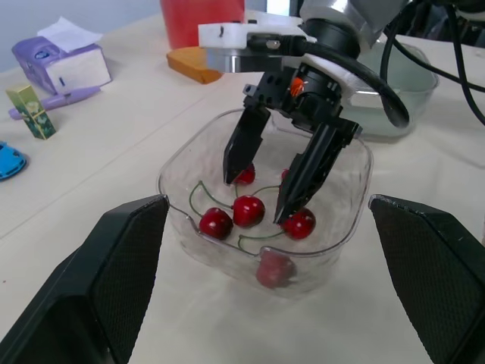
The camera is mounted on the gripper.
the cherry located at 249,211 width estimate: 0.030 m
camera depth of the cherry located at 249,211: 0.270 m
